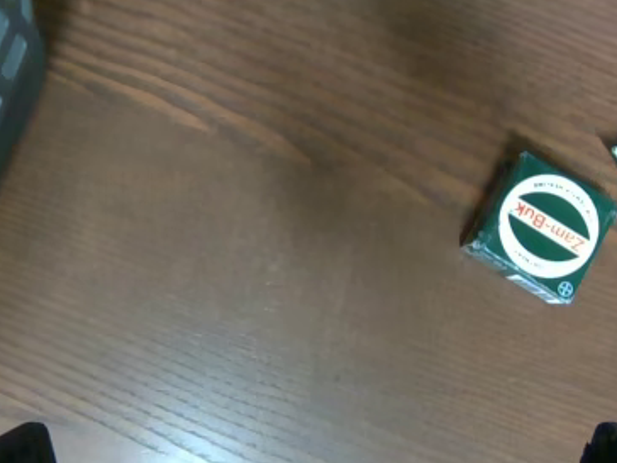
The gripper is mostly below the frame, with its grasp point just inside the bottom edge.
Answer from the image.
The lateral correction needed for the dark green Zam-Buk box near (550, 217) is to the right.
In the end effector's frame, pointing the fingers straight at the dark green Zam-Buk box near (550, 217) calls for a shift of 12.9 centimetres to the right and 3.8 centimetres down.
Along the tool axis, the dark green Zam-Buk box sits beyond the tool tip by 20.8 centimetres.
